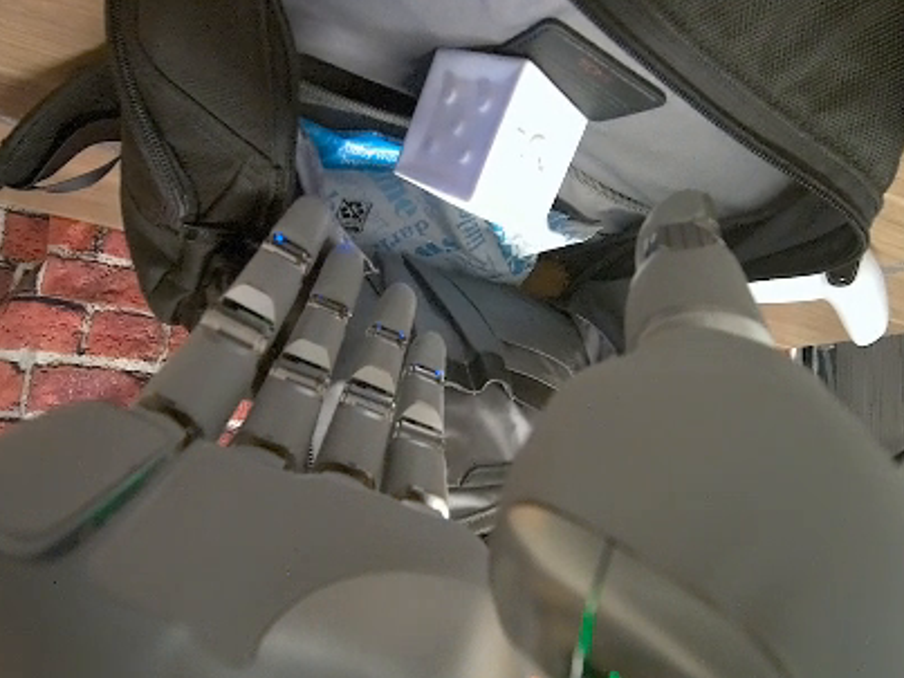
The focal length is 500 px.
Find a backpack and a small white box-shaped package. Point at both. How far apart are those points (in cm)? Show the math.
Backpack: pixel (766, 50), depth ≈ 15.0 cm
Small white box-shaped package: pixel (496, 129), depth ≈ 19.3 cm
Gap in the image plane ≈ 7.4 cm
Depth gap = 19.3 - 15.0 = 4.3 cm
Straight-line distance = sqrt(gap in the image plane^2 + depth gap^2) = sqrt(7.4^2 + 4.3^2) = 8.6 cm
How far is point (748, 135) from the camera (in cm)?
16.6
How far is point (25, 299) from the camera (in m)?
0.64
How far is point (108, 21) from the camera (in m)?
0.20
